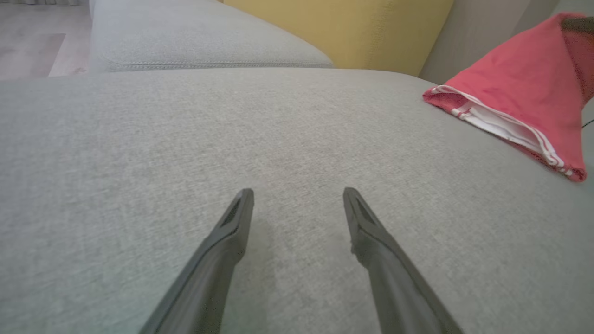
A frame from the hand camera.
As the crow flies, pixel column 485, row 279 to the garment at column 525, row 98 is 26 centimeters.
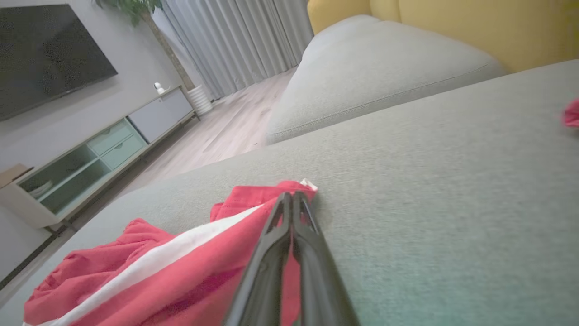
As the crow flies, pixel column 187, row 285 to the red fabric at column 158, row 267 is 3 centimeters.
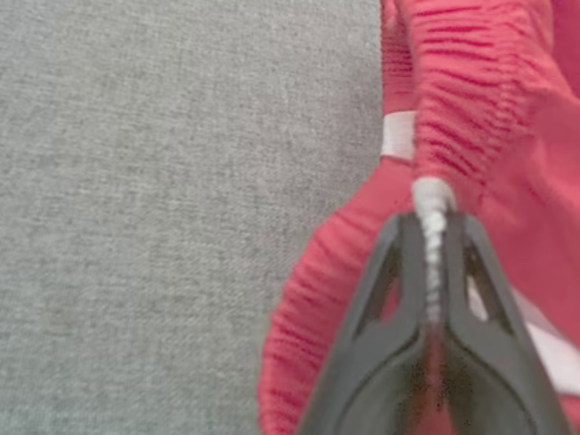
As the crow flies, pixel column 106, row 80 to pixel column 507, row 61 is 11 centimeters.
